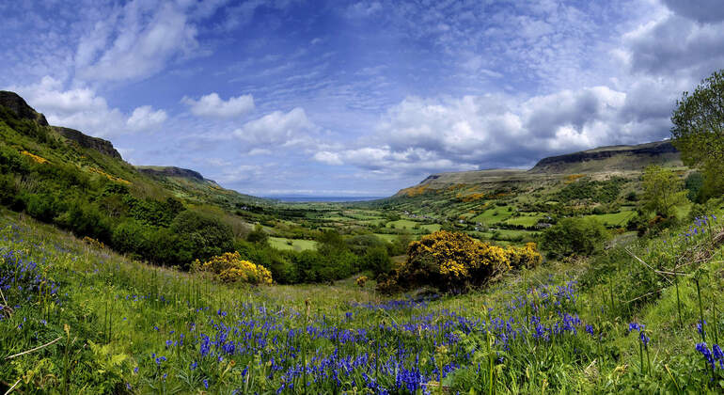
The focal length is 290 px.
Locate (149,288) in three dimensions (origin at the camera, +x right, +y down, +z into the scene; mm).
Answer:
(-5404, 2302, 7453)

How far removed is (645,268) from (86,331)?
911 centimetres

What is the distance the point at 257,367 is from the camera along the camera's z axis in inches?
81.9

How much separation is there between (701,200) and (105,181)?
50.9 meters

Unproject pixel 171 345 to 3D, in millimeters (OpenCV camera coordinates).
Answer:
(-2350, 1828, 3625)

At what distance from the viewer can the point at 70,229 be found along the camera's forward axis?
16.5 metres

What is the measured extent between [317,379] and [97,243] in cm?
1762

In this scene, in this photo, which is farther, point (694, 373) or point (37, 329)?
point (37, 329)

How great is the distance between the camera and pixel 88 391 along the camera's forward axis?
248cm

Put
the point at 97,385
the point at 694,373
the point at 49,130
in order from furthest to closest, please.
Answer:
the point at 49,130, the point at 97,385, the point at 694,373

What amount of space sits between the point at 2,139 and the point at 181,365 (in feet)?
156

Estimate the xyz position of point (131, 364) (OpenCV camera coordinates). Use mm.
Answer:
(-2358, 1705, 3000)

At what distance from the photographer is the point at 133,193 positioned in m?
31.3

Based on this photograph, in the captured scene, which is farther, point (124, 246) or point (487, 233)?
point (487, 233)

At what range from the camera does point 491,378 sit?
161 centimetres

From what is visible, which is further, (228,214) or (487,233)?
(487,233)

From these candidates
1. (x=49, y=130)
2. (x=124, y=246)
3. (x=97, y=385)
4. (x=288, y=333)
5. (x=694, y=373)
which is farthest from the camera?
(x=49, y=130)

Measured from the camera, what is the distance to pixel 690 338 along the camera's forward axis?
9.36 feet

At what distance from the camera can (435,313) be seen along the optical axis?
721cm

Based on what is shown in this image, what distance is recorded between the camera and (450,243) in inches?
562

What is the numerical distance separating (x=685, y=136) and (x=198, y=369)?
34314 millimetres

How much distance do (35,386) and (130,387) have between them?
25.2 inches

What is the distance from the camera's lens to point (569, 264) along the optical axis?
13.3 m
